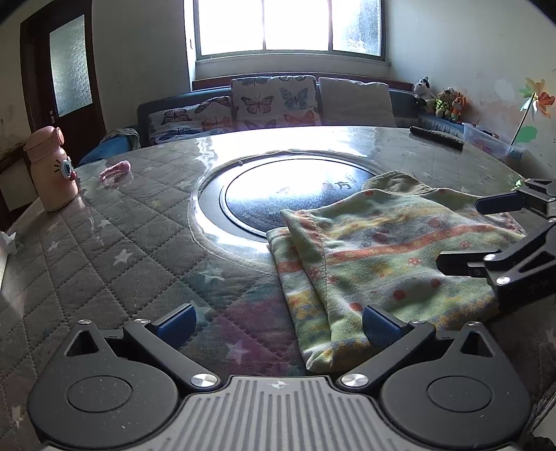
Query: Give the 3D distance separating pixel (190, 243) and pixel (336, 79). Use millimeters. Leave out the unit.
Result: 1892
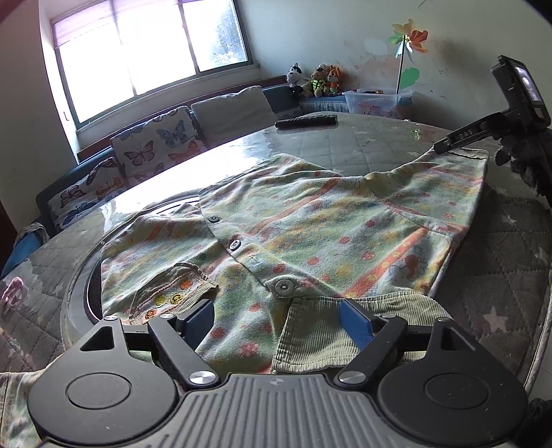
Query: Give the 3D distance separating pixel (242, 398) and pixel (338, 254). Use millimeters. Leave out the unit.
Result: 163
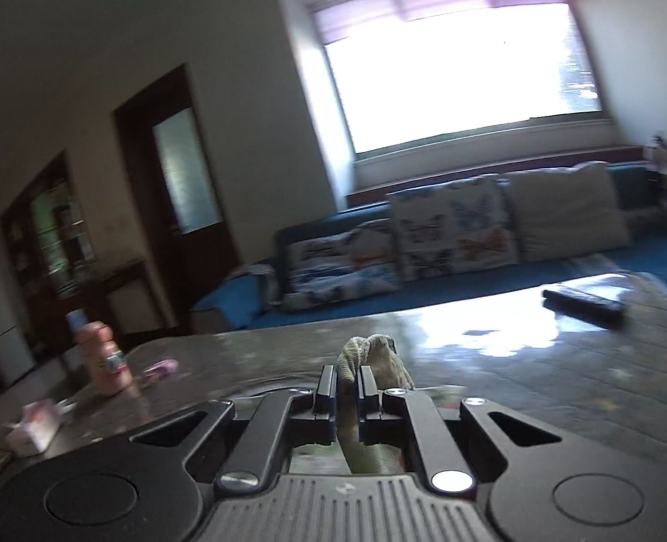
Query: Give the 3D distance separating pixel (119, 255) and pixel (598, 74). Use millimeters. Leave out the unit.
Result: 4193
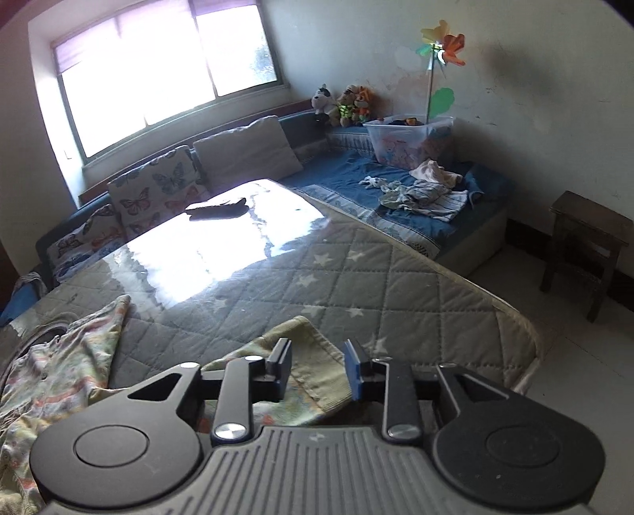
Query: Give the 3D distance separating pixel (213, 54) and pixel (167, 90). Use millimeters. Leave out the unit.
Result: 557
